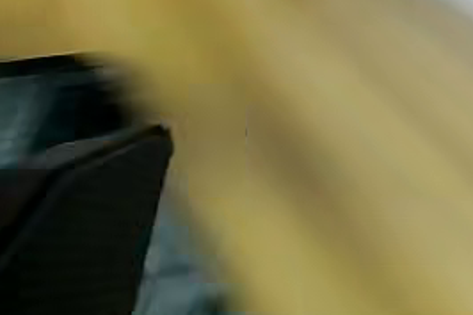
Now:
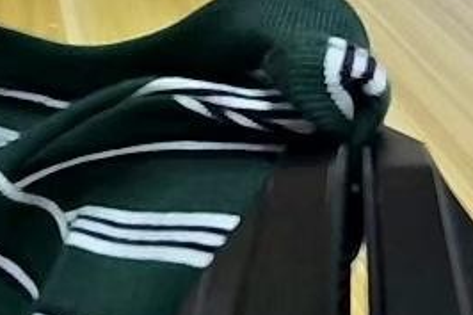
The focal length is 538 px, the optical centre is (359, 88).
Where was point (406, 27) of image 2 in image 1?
[365, 54]
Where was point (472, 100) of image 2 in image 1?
[424, 116]
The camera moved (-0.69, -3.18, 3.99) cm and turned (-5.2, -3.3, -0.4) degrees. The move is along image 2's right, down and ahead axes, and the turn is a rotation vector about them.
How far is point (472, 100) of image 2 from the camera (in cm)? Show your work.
Match in image 1: (424, 116)
Lens distortion: small
With the camera's turn undone = (424, 116) rotated by (5.2, 3.3, 0.4) degrees = (456, 68)
Shift in y = 68 - 100 = -32 px
Pixels from centre = 68 - 88 = -20 px
Depth = (focal length * move down - pixels from centre * move ahead) / shift = (538 * (-3.18) - (-20) * 3.99) / (-32) = (-1710.84 - (-79.8)) / (-32) = -1631.04 / (-32) = 51.0 cm
